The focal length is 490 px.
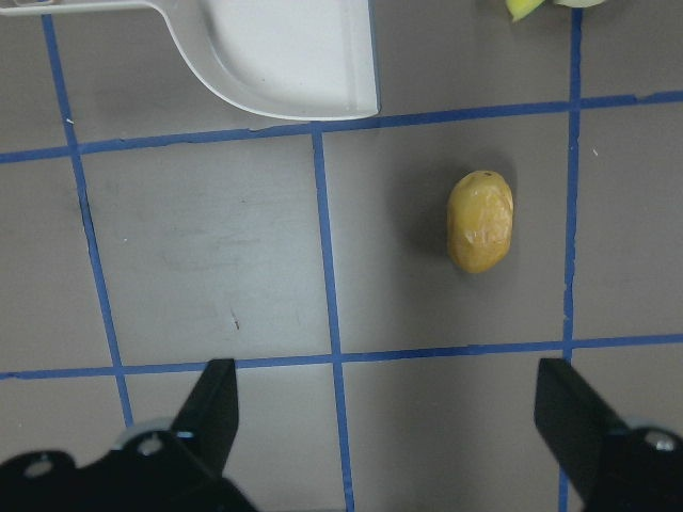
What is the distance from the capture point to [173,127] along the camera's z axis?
0.474 meters

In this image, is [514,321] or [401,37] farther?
[514,321]

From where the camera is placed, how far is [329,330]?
1.649ft

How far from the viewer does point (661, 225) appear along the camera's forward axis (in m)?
0.472

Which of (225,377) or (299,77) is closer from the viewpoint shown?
(225,377)

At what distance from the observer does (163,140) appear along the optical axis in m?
0.477

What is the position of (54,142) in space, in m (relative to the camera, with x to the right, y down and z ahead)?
(-0.284, -0.110, 0.481)

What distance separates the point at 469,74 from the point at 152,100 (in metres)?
0.300

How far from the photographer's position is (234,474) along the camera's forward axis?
533 millimetres

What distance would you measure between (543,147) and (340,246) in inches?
8.52

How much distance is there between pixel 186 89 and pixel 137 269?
18.7 cm

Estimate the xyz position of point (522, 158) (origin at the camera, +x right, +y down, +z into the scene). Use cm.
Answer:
(16.9, -9.2, 47.3)

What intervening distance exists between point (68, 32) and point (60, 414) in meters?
0.391

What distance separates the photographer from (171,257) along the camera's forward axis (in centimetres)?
50.7

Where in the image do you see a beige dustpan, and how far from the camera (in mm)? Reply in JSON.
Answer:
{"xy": [288, 53], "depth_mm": 445}

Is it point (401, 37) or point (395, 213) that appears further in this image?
point (395, 213)

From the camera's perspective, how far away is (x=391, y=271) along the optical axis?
493 millimetres

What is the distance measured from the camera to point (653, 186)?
468mm
